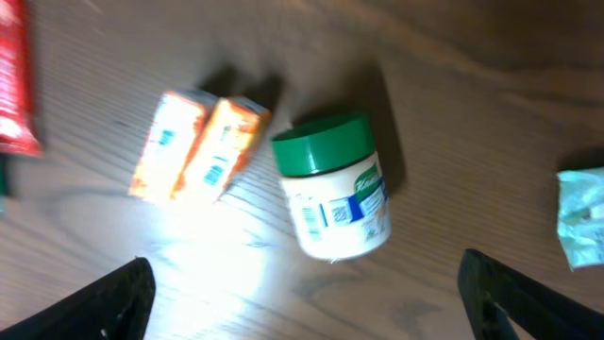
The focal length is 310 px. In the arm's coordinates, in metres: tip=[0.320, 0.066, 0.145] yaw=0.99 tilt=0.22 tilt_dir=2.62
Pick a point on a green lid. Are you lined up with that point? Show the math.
Green lid: at (326, 144)
Spot straight below the gripper: (301, 194)
Offset right in the image ≈ 0.014 m
Offset up in the image ≈ 0.032 m
Image right, in the arm's axes = (cos(yaw), sin(yaw)) = (cos(0.99), sin(0.99)) = (0.549, 0.836)
Image up, in the arm's axes = (-sin(yaw), cos(yaw)) = (-0.836, 0.549)
Move = offset right × image right + offset up × image up = 0.014 × (0.549, 0.836) + 0.032 × (-0.836, 0.549) = (-0.019, 0.029) m
Target = tip + move = (0.320, 0.066) + (-0.019, 0.029) = (0.301, 0.095) m
Distance to move = √((-0.019)² + 0.029²) = 0.035 m
Lined up (within 0.02 m)? 0.035 ≥ 0.02, so no
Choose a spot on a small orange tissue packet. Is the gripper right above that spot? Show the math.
Small orange tissue packet: at (185, 107)
Spot straight below the gripper: (301, 194)
Offset right in the image ≈ -0.071 m
Offset up in the image ≈ 0.052 m
Image right, in the arm's axes = (cos(yaw), sin(yaw)) = (cos(0.99), sin(0.99)) = (0.549, 0.836)
Image up, in the arm's axes = (-sin(yaw), cos(yaw)) = (-0.836, 0.549)
Move = offset right × image right + offset up × image up = -0.071 × (0.549, 0.836) + 0.052 × (-0.836, 0.549) = (-0.082, -0.031) m
Target = tip + move = (0.320, 0.066) + (-0.082, -0.031) = (0.238, 0.035) m
Distance to move = √((-0.082)² + (-0.031)²) = 0.088 m
Lined up (within 0.02 m)? 0.088 ≥ 0.02, so no
